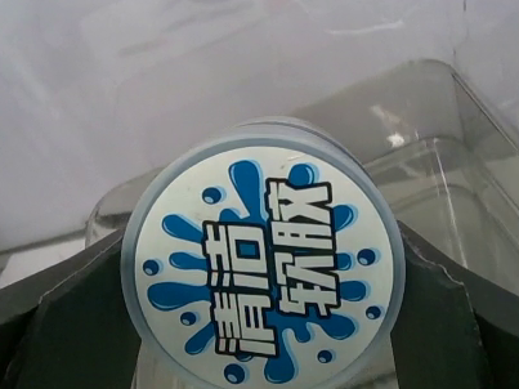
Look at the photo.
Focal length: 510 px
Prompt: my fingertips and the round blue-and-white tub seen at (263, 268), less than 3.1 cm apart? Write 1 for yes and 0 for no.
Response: 0

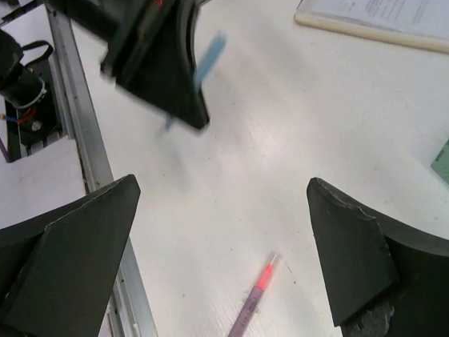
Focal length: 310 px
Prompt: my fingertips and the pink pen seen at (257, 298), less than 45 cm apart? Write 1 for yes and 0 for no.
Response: 1

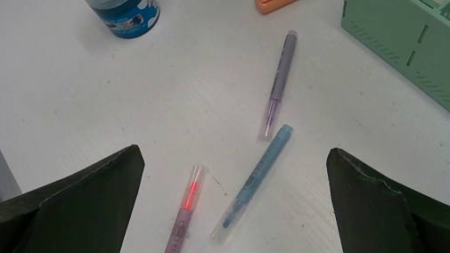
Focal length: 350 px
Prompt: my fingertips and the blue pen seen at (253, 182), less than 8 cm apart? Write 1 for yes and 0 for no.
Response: 0

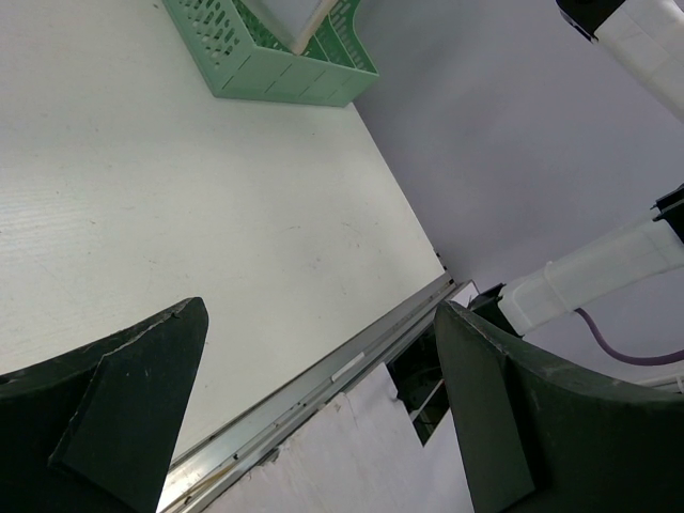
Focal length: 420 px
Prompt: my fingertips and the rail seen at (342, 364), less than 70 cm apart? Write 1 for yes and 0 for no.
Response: 1

